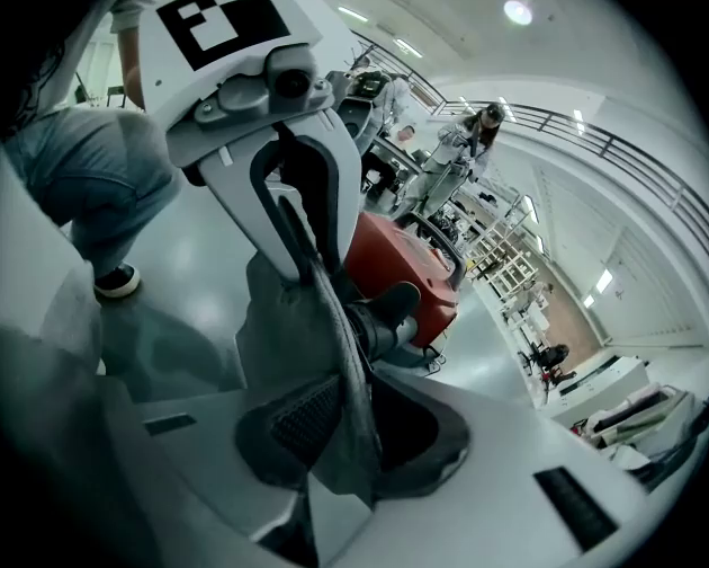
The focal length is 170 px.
please estimate depth for the spot at pixel (339,262)
Round it. Answer: 4 inches
I want to know how far the spot at pixel (349,218) is from the camera. Round it. Answer: 4 inches
depth of the spot at pixel (353,388)
Round it. Answer: 4 inches
How far off is the spot at pixel (384,328) from whoever took this picture? Round it. Answer: 6 inches
Depth of the spot at pixel (257,192) from the viewer? Round it. Answer: 3 inches
